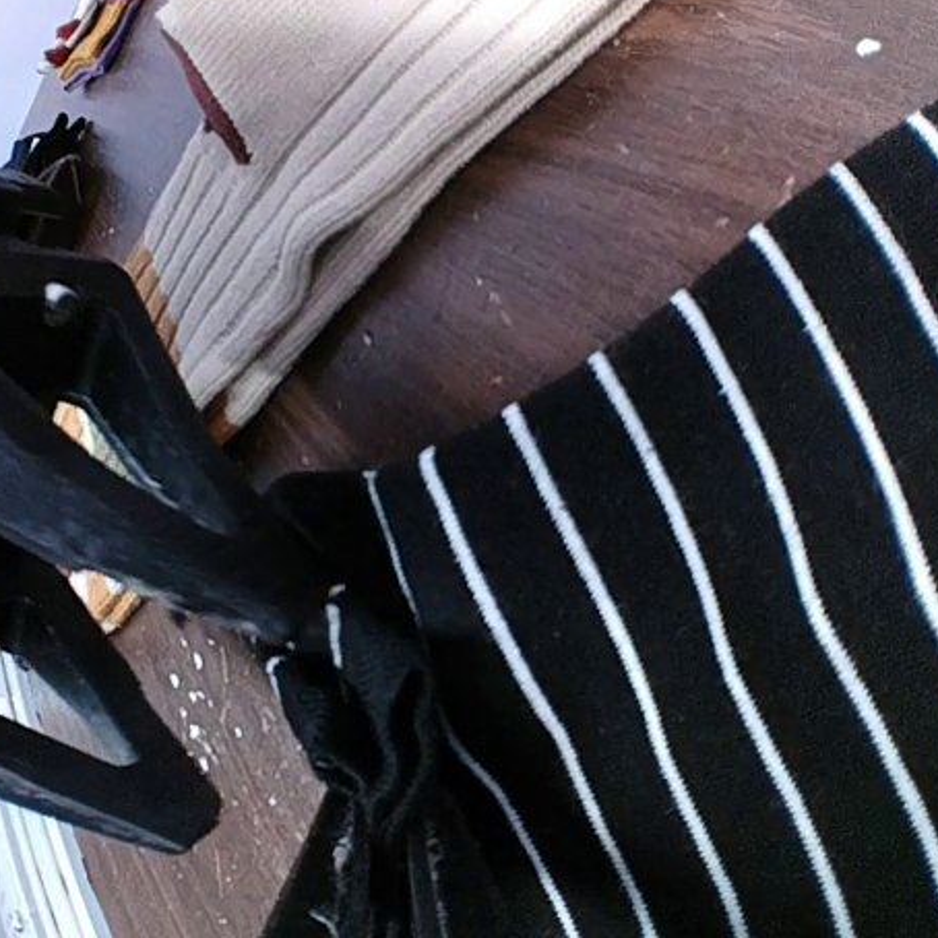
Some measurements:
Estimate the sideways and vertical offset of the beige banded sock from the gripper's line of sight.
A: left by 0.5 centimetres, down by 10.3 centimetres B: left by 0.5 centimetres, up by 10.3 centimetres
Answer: B: left by 0.5 centimetres, up by 10.3 centimetres
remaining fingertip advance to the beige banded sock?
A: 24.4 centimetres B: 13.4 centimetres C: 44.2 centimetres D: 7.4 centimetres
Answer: D: 7.4 centimetres
